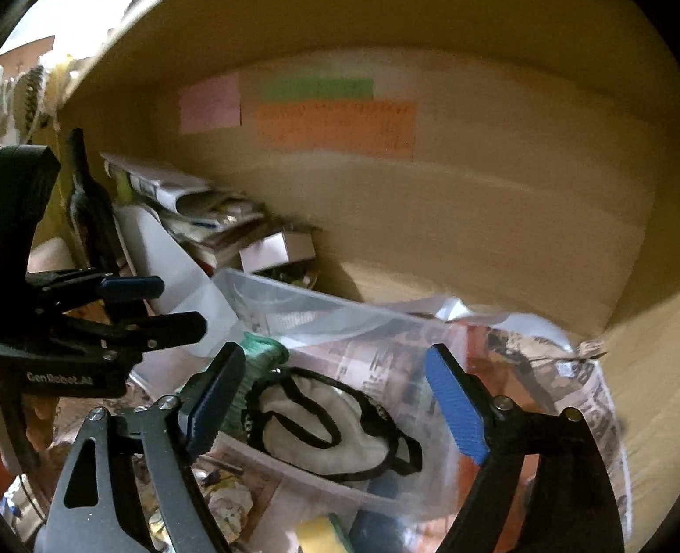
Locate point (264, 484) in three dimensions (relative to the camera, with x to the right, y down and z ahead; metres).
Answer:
(-0.057, 0.159, 0.157)

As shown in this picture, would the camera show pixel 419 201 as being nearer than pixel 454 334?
No

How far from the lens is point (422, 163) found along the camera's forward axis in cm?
25.7

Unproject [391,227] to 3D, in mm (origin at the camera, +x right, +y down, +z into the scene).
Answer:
(60, -57, 308)

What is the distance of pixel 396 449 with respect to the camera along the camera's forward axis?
16.0 centimetres

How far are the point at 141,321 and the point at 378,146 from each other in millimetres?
267

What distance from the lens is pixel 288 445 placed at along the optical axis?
0.17 meters

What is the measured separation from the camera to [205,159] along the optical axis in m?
0.37

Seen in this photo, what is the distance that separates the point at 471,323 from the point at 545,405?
5.72 inches

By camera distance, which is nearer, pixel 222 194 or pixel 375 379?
pixel 375 379

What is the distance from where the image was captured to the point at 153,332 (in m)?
0.11

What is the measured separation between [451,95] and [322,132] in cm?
15.1

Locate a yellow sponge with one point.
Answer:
[319,541]

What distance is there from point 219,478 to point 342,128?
352mm

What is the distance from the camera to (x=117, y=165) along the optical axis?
0.856 ft

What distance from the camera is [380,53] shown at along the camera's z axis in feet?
0.68

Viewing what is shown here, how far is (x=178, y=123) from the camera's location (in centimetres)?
34.9

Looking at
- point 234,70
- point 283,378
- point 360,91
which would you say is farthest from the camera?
point 234,70
